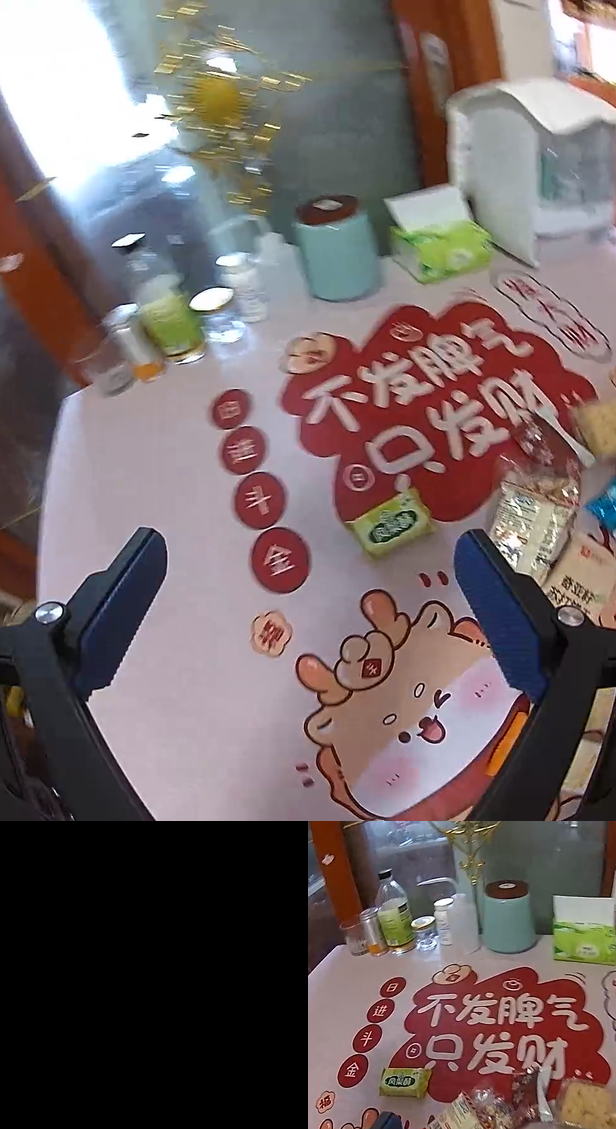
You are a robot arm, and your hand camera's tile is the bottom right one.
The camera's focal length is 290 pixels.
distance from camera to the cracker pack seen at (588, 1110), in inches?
approx. 10.9 in

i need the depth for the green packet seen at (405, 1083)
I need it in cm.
approx. 36.5 cm

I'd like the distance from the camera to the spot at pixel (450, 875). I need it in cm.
approx. 65.4 cm

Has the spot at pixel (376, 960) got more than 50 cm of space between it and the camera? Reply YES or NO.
YES

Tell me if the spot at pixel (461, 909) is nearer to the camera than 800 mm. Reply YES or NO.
YES

